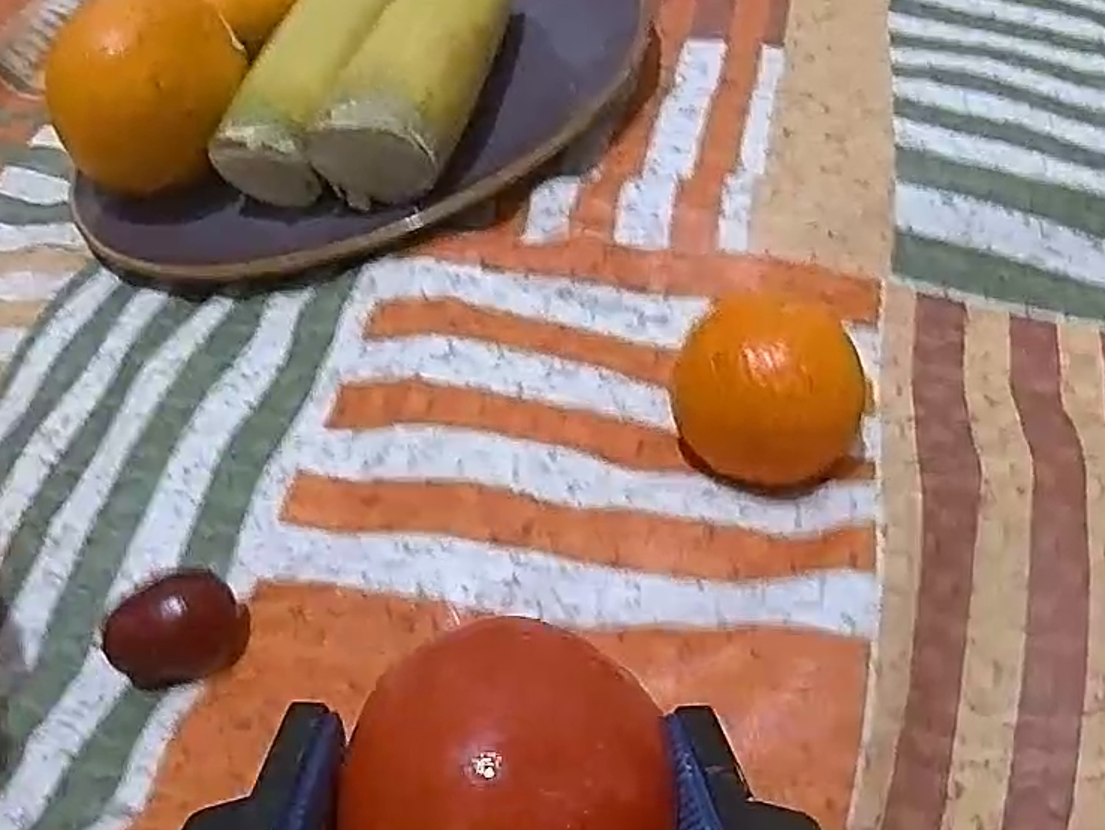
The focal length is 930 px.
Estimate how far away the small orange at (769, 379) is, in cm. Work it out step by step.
Actual size: about 3.5 cm
Edge pixels: (769, 297), (769, 487)
Size in the image = 487 - 297 = 190 px
Depth = focal length * actual size / size in the image = 930 * 3.5 / 190 = 17.1 cm
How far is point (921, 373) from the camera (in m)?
0.185
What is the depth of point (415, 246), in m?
0.219
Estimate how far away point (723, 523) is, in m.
0.164
